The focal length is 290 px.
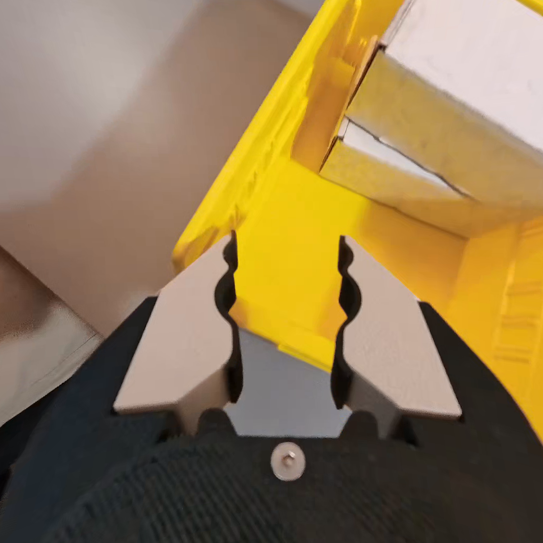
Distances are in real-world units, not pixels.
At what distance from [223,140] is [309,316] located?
168 millimetres

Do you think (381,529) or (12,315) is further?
(12,315)

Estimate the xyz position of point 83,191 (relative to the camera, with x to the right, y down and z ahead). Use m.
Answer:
(-0.142, -0.062, 0.231)

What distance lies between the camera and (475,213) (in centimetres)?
21.9

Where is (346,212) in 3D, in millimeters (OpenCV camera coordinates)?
(67, -52, 249)

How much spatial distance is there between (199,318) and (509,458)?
0.076 metres

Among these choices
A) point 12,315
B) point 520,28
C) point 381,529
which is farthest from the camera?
point 12,315

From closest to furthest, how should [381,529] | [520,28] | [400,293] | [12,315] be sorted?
[381,529] < [400,293] < [520,28] < [12,315]

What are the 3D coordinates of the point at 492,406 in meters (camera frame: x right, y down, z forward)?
(0.048, 0.029, 0.061)

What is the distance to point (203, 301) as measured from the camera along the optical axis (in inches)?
3.63

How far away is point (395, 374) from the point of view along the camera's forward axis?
2.68 inches

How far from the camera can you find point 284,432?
0.705 feet

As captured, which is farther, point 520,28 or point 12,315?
point 12,315

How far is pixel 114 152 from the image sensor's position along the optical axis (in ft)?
0.784

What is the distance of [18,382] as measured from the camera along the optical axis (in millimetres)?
327

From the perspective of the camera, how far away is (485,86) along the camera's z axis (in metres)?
0.156

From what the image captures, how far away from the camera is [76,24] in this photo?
0.255 meters

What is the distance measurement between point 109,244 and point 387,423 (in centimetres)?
22.4

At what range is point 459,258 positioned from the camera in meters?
0.254

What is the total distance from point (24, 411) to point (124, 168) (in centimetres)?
30.5

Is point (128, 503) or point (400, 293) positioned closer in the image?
point (128, 503)

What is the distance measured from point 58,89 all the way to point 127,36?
0.077 meters

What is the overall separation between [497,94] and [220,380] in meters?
0.212
